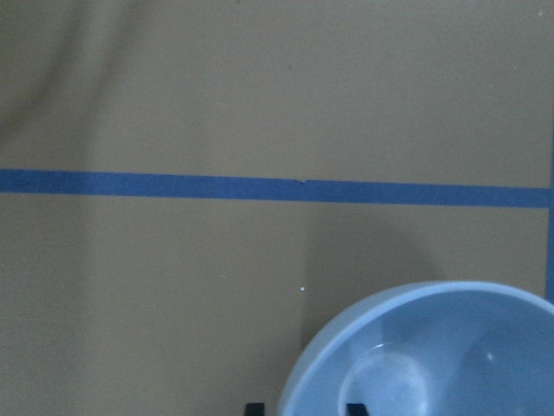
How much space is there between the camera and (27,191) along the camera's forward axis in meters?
0.17

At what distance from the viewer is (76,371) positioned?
17.1 cm

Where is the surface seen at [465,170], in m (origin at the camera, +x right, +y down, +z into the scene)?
(0.090, -0.019, 0.193)

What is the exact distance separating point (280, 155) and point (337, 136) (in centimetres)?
2.8

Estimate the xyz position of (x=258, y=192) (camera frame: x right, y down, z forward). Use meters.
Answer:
(-0.008, -0.008, 0.179)

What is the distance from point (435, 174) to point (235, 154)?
0.312ft

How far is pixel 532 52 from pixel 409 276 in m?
0.12

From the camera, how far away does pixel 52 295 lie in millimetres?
169

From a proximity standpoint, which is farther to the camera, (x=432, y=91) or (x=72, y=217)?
(x=432, y=91)

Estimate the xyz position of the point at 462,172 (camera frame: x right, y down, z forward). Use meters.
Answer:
(0.089, -0.018, 0.192)

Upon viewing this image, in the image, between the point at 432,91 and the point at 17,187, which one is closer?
the point at 17,187

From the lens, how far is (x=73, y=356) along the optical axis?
6.73 inches

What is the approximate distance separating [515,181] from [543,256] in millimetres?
41

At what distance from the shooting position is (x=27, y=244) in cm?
16.6

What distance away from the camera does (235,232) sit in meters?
0.18

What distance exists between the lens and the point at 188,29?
171 millimetres

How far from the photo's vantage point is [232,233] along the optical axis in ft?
0.58

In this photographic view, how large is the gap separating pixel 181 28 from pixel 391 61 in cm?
9.5

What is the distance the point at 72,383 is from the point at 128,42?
0.15 meters

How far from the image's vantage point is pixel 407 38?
18.5 centimetres
